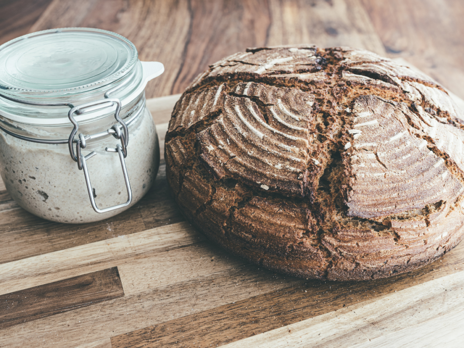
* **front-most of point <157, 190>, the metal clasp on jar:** The metal clasp on jar
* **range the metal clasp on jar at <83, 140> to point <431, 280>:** 24.3 cm
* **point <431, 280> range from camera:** 37.5 cm
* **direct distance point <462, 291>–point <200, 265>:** 17.3 cm
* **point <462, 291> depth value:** 36.9 cm
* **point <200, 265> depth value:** 38.1 cm
